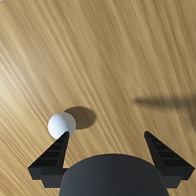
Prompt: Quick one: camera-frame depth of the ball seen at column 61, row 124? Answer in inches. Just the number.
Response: 7.2

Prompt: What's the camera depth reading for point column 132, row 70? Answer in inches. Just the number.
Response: 7.6

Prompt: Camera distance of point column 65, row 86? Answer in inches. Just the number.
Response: 8.0

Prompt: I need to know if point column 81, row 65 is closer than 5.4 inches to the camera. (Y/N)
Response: N.

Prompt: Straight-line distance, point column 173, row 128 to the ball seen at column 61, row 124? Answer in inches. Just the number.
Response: 6.7

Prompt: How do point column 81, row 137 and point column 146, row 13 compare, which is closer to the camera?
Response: point column 146, row 13

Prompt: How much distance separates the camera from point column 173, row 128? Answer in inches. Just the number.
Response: 8.6

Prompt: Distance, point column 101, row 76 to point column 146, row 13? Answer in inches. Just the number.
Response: 3.8

